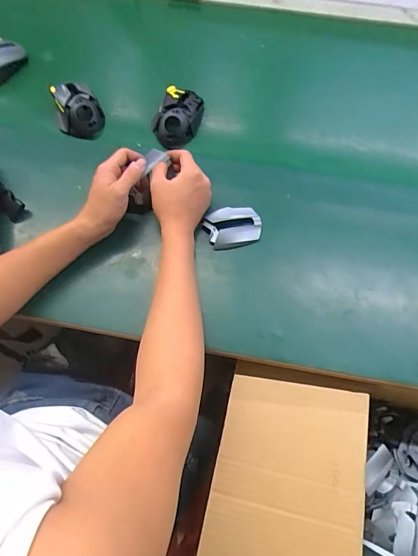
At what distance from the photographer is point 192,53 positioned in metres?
0.772

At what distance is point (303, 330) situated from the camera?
499mm

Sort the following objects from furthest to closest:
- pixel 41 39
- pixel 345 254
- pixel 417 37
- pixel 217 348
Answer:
pixel 41 39, pixel 417 37, pixel 345 254, pixel 217 348

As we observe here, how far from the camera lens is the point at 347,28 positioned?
715mm

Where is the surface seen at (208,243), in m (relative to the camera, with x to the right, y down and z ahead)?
(0.000, -0.049, 0.536)

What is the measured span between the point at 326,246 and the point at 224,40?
483 mm

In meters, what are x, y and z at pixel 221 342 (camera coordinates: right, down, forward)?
(0.017, 0.084, 0.491)

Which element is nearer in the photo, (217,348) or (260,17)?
(217,348)

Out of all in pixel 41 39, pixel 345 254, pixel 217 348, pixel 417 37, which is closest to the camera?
pixel 217 348

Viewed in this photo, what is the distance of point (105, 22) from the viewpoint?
793mm

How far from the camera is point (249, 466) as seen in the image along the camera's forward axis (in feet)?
1.505

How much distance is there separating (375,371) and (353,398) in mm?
46

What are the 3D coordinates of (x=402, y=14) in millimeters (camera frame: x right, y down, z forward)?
(368, -501, 716)

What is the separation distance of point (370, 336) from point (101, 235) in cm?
38.0

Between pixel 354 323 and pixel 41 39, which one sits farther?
pixel 41 39

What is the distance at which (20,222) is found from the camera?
53.9cm

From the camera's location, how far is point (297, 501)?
1.447 feet

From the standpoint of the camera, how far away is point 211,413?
1.905 feet

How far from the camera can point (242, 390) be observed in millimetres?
502

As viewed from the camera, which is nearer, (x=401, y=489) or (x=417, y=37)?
(x=401, y=489)

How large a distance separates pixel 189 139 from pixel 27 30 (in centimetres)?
54.0

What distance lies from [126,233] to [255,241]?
18.5 cm

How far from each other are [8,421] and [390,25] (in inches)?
35.03
